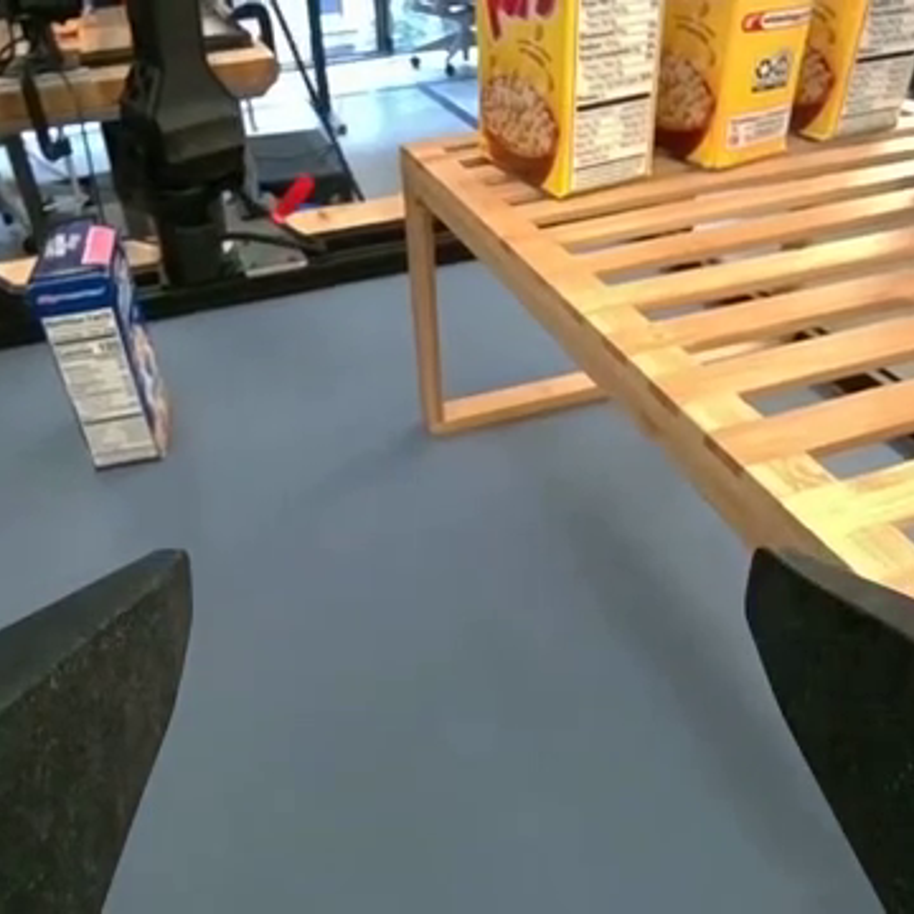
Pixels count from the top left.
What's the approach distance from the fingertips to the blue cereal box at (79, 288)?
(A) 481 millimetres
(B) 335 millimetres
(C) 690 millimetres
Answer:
B
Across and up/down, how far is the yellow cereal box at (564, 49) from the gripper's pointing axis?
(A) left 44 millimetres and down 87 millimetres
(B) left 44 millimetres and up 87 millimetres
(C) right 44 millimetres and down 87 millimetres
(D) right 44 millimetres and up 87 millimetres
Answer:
D
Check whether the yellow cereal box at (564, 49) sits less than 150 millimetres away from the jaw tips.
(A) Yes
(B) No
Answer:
B
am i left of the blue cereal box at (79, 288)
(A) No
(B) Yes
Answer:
A
